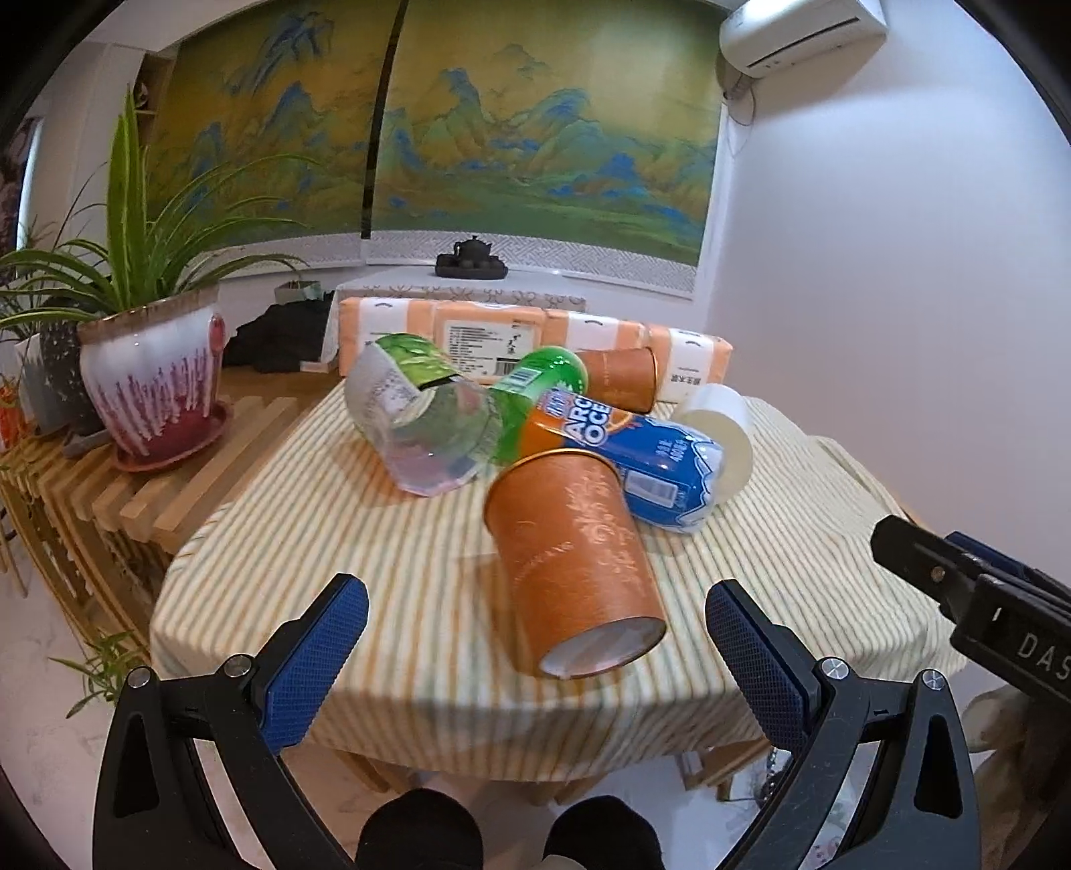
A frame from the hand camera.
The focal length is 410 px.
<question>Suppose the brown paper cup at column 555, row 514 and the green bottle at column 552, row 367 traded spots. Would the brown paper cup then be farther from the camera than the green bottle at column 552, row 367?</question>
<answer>yes</answer>
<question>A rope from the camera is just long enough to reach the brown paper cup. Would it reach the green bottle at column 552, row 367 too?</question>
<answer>no</answer>
